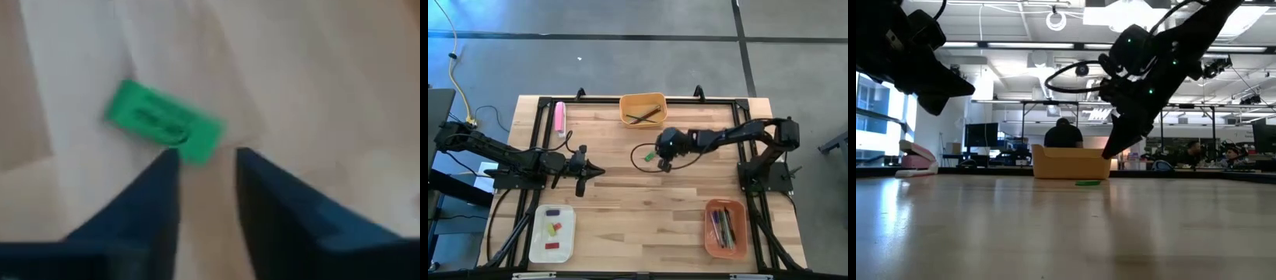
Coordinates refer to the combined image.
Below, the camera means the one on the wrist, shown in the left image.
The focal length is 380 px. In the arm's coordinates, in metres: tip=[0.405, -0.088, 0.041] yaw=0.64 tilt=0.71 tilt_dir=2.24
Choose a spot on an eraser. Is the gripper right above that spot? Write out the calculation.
Eraser: at (164, 122)
Going straight down, the gripper lands at: (205, 184)
Gap right in the image: about -0.017 m
Gap up in the image: about 0.026 m
Image right, in the arm's axes = (cos(yaw), sin(yaw)) = (cos(0.64), sin(0.64)) = (0.802, 0.597)
Image up, in the arm's axes = (-sin(yaw), cos(yaw)) = (-0.597, 0.802)
Move = gap right * image right + gap up * image up = -0.017 * (0.802, 0.597) + 0.026 * (-0.597, 0.802) = (-0.029, 0.011) m
Target = tip + move = (0.405, -0.088) + (-0.029, 0.011) = (0.376, -0.077) m
Distance to move = sqrt((-0.029)^2 + 0.011^2) = 0.031 m
Lined up (within 0.02 m)? 0.031 >= 0.02, so no
